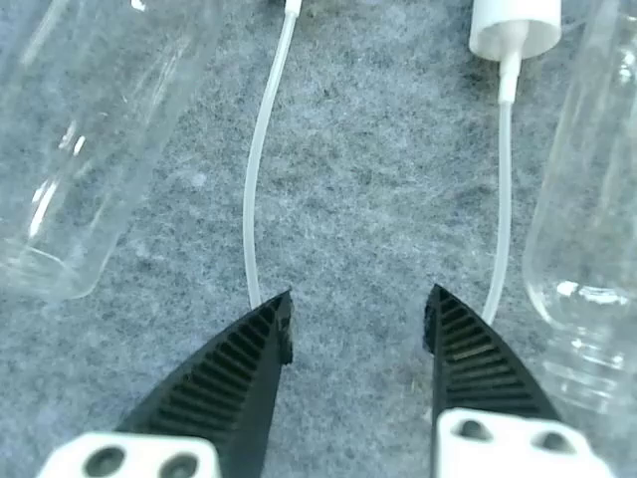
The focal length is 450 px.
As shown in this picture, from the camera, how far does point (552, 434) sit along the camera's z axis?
0.08m

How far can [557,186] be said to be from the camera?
0.13m

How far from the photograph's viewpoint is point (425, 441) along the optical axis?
0.418 feet

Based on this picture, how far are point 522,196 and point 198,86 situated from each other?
3.93 inches

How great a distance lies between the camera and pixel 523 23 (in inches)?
4.51

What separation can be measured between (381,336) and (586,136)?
3.20 inches

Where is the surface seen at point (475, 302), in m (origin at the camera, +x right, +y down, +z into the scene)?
(0.045, 0.018, 0.128)

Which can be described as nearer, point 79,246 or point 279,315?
point 279,315

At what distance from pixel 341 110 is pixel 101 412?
0.373ft

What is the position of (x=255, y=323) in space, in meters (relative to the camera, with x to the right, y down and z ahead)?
(-0.015, 0.021, 0.111)

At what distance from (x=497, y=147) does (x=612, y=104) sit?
0.04 metres

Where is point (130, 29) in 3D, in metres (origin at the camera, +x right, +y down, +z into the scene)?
(-0.057, -0.063, 0.137)

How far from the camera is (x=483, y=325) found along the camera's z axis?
0.355 feet

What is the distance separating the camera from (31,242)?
136 millimetres

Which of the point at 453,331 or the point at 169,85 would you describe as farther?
the point at 169,85

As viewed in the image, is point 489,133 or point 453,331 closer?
point 453,331

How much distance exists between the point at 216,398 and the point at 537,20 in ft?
0.38

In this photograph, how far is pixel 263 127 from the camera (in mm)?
134

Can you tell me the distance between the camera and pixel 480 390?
0.09m

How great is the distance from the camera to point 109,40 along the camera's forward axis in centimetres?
13.7

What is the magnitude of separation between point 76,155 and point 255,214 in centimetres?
5.8
